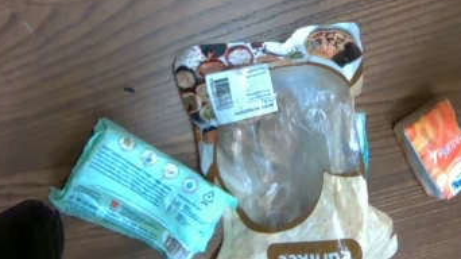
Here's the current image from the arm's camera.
TCP approach offset of the green packet (mm):
179
forward gripper travel left to the orange box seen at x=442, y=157 (mm):
237
lateral correction for the green packet (mm; positive means right):
-97
